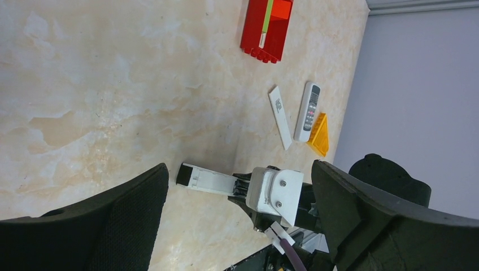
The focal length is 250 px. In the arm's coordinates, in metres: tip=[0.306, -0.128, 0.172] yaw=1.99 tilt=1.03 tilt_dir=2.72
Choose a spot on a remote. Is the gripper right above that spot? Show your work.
Remote: pixel (312, 88)
Spot straight below the gripper: (121, 128)
Offset right in the image ≈ 0.409 m
Offset up in the image ≈ 0.017 m
Image right, in the arm's axes = (cos(yaw), sin(yaw)) = (cos(1.99), sin(1.99)) = (-0.407, 0.913)
Image up, in the arm's axes = (-sin(yaw), cos(yaw)) = (-0.913, -0.407)
Move = offset right × image right + offset up × image up = 0.409 × (-0.407, 0.913) + 0.017 × (-0.913, -0.407) = (-0.182, 0.366) m
Target = tip + move = (0.306, -0.128) + (-0.182, 0.366) = (0.124, 0.238) m
Length of the move = √((-0.182)² + 0.366²) = 0.409 m
Lined up (within 0.02 m)? 0.409 ≥ 0.02, so no
